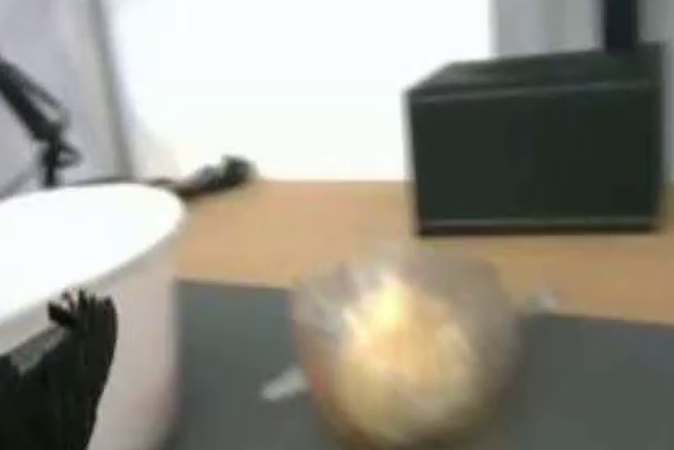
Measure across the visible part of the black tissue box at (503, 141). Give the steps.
Actual span ~ 19.8 cm
Edge pixels: (409, 145), (662, 137)
Span in pixels = sqrt((662 - 409)**2 + (145 - 137)**2) = 253 px
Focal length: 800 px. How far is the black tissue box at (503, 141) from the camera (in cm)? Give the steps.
Distance from the camera = focal length * actual span / span in pixels = 800 * 19.8 / 253 = 62.6 cm
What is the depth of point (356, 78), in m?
0.861
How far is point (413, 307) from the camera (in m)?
0.401
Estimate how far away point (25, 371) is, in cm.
10.0
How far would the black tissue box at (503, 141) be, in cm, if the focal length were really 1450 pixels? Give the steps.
Distance from the camera = focal length * actual span / span in pixels = 1450 * 19.8 / 253 = 113.5 cm
